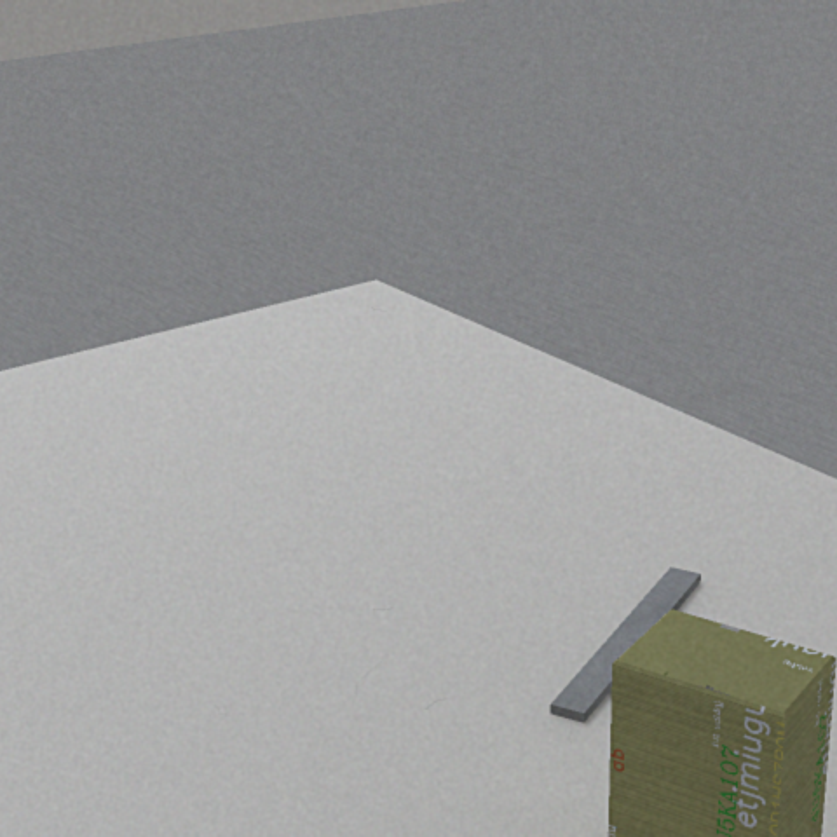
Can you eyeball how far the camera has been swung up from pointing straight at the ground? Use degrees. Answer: Roughly 67°.
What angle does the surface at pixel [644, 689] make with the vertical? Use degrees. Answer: Roughly 0°.
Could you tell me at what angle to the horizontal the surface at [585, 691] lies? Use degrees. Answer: Roughly 0°.
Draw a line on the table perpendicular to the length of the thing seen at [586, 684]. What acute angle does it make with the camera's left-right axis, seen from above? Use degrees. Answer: Roughly 30°.
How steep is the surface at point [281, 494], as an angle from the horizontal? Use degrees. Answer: Roughly 0°.
